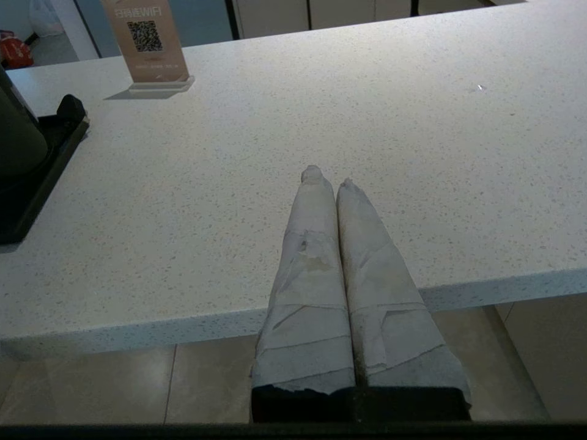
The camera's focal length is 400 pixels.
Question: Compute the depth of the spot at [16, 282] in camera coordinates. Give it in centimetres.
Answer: 36.2 cm from the camera.

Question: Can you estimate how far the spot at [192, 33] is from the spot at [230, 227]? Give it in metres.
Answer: About 1.689 m, straight-line.

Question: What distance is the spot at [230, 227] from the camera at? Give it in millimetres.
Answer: Depth: 383 mm.

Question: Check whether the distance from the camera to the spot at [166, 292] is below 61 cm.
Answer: Yep.

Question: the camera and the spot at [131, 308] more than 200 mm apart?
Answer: Yep.

